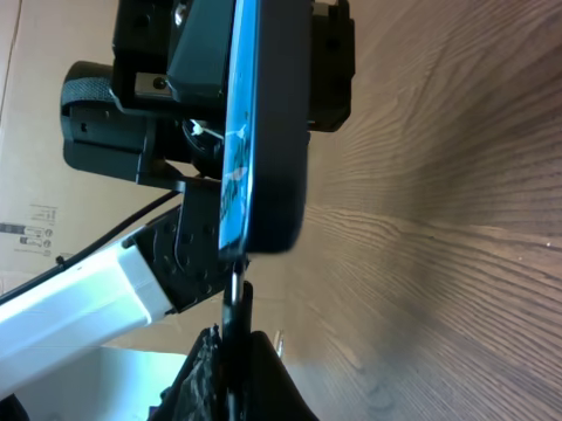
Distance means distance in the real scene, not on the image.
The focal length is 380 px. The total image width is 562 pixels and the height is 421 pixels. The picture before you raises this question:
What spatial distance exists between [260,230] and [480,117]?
0.862ft

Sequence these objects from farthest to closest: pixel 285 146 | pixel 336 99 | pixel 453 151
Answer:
pixel 453 151
pixel 336 99
pixel 285 146

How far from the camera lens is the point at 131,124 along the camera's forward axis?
21.1 cm

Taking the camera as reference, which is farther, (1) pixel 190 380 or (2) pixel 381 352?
(2) pixel 381 352

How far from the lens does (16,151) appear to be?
0.673 m

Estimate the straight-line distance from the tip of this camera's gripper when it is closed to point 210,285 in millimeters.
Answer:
136

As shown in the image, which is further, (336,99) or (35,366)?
(35,366)

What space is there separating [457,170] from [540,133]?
0.070 meters

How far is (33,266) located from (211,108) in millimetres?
702

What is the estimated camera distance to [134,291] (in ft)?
0.753

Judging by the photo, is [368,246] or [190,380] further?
[368,246]

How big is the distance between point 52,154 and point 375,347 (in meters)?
0.658

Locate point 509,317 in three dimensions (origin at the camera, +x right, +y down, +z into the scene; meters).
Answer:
(0.127, 0.060, 0.223)

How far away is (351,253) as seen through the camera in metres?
0.469

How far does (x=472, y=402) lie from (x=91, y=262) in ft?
0.831

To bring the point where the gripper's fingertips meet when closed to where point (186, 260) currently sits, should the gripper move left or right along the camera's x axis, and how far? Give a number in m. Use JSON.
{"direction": "left", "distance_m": 0.047}

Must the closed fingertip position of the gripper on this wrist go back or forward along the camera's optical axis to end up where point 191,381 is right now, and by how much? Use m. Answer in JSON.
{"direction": "back", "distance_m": 0.031}

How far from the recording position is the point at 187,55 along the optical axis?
12.3 cm

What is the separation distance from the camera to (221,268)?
0.734 feet

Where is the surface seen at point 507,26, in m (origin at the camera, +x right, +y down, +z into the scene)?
(0.140, -0.115, 0.248)

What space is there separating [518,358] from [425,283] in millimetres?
97

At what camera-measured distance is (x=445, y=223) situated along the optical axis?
290 millimetres

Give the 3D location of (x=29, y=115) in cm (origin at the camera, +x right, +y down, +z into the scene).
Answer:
(-48.1, -18.3, 67.9)

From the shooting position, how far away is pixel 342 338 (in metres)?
0.467

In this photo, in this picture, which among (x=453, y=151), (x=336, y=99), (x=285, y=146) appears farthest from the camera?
(x=453, y=151)

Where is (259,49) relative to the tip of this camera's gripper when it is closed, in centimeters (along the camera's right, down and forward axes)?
(0.7, -5.5, -4.6)

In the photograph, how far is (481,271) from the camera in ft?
0.813
